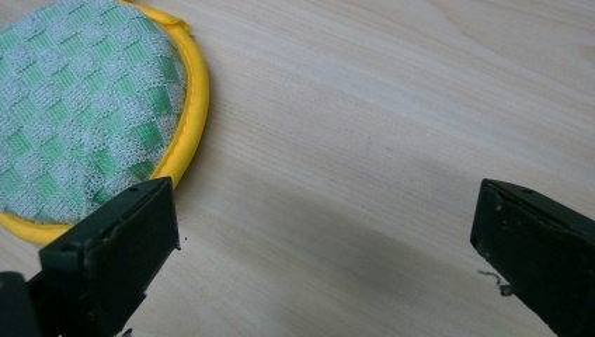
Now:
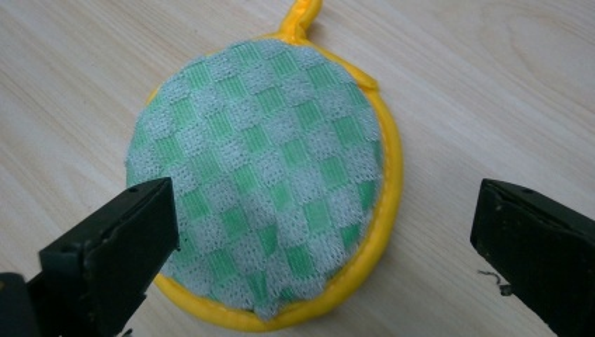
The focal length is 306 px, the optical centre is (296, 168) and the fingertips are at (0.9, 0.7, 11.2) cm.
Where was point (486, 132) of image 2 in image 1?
[284, 43]
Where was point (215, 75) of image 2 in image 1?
[24, 35]
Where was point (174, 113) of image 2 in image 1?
out of view
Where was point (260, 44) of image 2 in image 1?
[62, 3]
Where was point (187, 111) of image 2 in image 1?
[3, 69]
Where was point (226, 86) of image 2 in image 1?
[35, 42]
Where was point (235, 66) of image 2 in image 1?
[40, 24]
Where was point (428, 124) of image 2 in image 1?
[237, 47]
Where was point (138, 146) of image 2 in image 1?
out of view
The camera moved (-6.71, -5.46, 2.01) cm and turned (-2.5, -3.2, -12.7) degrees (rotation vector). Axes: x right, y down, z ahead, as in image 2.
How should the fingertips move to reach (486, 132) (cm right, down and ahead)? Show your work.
Same point in image 1: (284, 43)
Lens distortion: small
With the camera's turn undone = (284, 43) rotated by (2.5, 3.2, 12.7) degrees = (331, 29)
Shift in x = 331 - 486 = -155 px
Pixels from centre = 331 - 296 = 35 px
Depth = (focal length * move right - pixels from centre * move ahead) / shift = (306 * (-6.71) - 35 * 2.01) / (-155) = (-2053.26 - 70.35) / (-155) = -2123.61 / (-155) = 13.7 cm
Right of the camera = (x - centre x) * depth / focal length = (486 - 296) * 13.7 / 306 = 8.5 cm
Down from the camera = (y - centre y) * depth / focal length = (132 - 168) * 13.7 / 306 = -1.6 cm
Offset = (right, down, depth) - fingertips = (8.5, -1.6, 13.7) - (0.9, 0.7, 11.2) = (7.6, -2.3, 2.5) cm
Between the fingers? no
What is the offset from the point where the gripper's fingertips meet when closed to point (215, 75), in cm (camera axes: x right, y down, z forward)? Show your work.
Same point in image 1: (24, 35)
Lens distortion: small
With the camera's turn undone = (24, 35) rotated by (2.5, 3.2, 12.7) degrees = (83, -29)
Shift in x = 83 - 215 = -132 px
Pixels from centre = 83 - 296 = -213 px
Depth = (focal length * move right - pixels from centre * move ahead) / shift = (306 * (-6.71) - (-213) * 2.01) / (-132) = (-2053.26 - (-428.13)) / (-132) = -1625.13 / (-132) = 12.3 cm
Right of the camera = (x - centre x) * depth / focal length = (215 - 296) * 12.3 / 306 = -3.3 cm
Down from the camera = (y - centre y) * depth / focal length = (75 - 168) * 12.3 / 306 = -3.7 cm
Offset = (right, down, depth) - fingertips = (-3.3, -3.7, 12.3) - (0.9, 0.7, 11.2) = (-4.2, -4.4, 1.1) cm
Between the fingers? no
